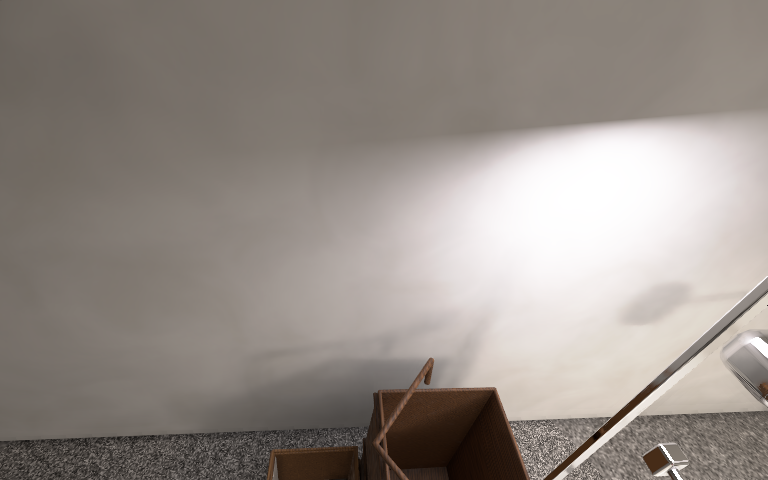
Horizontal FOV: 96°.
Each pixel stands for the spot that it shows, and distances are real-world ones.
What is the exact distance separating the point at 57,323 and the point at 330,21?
4.498ft

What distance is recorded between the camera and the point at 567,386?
1.905 metres

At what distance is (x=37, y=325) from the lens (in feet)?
4.020

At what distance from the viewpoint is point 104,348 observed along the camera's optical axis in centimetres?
133.4

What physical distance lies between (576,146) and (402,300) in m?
0.773

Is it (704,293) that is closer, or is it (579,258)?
(579,258)

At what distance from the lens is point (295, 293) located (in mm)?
1258

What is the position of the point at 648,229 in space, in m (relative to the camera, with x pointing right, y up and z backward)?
(0.940, 0.037, -1.241)

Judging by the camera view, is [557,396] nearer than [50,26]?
No

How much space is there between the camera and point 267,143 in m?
0.911

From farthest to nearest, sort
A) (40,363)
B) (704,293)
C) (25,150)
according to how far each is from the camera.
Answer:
1. (704,293)
2. (40,363)
3. (25,150)

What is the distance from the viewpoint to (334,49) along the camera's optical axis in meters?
0.794

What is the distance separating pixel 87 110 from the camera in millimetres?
819

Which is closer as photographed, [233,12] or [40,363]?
[233,12]

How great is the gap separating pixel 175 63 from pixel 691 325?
88.98 inches

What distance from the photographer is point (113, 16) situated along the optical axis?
2.350 ft

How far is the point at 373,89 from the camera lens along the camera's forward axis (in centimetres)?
85.5

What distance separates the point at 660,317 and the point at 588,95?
1.225 metres

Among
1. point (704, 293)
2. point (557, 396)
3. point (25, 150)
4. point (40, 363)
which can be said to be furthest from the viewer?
point (557, 396)

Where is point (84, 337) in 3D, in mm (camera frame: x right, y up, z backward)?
(-1104, -359, -1286)

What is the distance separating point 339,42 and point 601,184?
34.96 inches

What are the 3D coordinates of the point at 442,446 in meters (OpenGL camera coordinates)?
(0.281, -0.991, -1.676)

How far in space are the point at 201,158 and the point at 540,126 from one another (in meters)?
0.916
